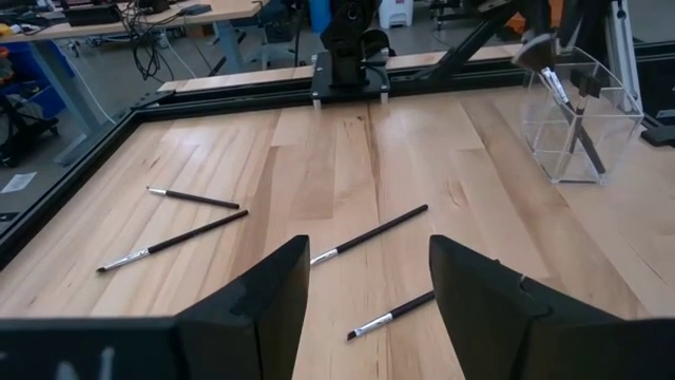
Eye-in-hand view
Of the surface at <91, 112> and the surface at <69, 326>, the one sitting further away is the surface at <91, 112>.
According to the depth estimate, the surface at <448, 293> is 9.1cm from the camera.
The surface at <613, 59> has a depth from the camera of 46.1cm.
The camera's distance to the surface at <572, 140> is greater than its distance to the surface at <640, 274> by 7.5cm.
